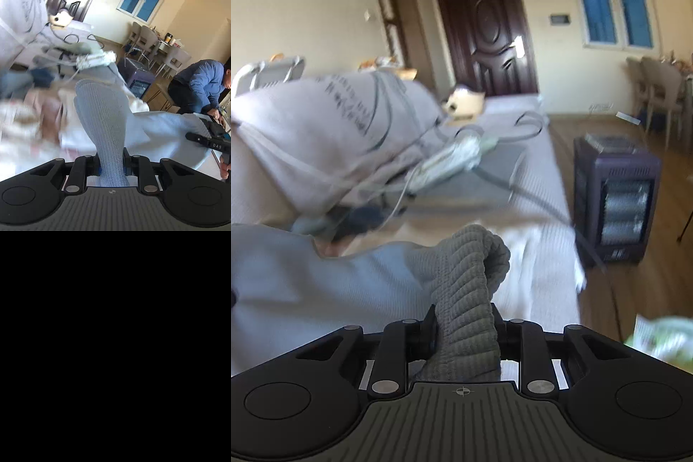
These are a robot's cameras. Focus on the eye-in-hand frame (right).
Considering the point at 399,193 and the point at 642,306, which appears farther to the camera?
the point at 642,306

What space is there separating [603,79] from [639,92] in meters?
0.51

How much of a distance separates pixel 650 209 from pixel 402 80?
1.36 m

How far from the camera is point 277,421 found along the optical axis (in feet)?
0.12

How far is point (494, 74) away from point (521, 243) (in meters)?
3.24

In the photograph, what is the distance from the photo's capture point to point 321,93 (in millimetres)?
772

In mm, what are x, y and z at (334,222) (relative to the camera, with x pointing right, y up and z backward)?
(-321, 24, -614)

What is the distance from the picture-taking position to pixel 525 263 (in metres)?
0.36

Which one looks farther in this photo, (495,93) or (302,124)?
(495,93)

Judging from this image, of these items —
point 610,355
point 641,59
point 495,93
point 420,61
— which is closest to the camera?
point 610,355

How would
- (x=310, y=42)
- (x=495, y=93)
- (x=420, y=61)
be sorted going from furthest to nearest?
(x=495, y=93), (x=420, y=61), (x=310, y=42)

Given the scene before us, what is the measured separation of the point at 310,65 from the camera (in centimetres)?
93.1

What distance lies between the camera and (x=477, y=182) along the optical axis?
0.54 metres

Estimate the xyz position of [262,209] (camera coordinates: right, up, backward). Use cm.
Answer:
(-46.5, 5.8, -48.8)

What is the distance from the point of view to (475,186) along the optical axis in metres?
0.53

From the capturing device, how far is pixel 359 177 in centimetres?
79.8

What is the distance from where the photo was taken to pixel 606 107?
2.61 metres

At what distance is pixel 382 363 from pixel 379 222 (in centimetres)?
56.2

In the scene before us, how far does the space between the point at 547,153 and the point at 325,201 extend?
71.4 centimetres

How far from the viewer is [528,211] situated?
49.8 centimetres

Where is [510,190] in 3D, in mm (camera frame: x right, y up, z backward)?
(94, 81, -514)

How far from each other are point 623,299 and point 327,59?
66.18 inches

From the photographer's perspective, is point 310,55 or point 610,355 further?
point 310,55
